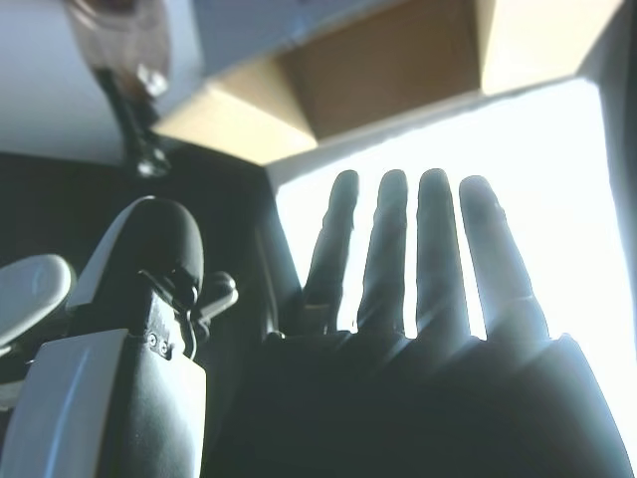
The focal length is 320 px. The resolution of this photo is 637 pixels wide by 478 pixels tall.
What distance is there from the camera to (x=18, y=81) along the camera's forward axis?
1.018 ft

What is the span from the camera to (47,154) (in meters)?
0.464

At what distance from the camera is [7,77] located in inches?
11.89

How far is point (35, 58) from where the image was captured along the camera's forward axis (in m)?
0.286

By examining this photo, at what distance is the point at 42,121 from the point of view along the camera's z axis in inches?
15.10

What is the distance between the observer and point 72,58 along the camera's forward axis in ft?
0.965

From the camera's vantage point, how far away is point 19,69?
0.294 meters

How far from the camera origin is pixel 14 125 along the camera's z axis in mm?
382
